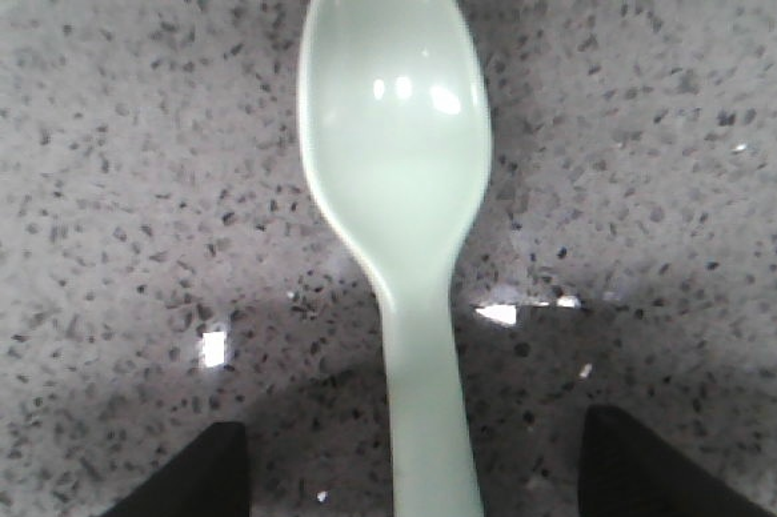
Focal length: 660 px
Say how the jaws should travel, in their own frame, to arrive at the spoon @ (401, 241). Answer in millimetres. left by 2 mm, up by 39 mm and forward by 8 mm
